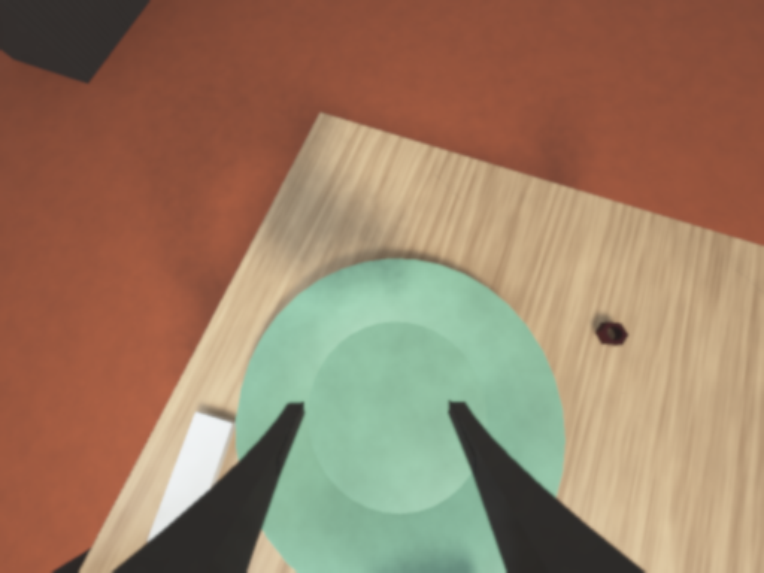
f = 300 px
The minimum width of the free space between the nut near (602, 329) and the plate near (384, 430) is 0.058m.
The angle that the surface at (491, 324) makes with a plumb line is 77 degrees.
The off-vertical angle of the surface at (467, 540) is 77 degrees.
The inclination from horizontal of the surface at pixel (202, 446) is 0 degrees.
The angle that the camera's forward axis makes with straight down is 14 degrees.
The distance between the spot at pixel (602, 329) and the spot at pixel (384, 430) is 0.207m.
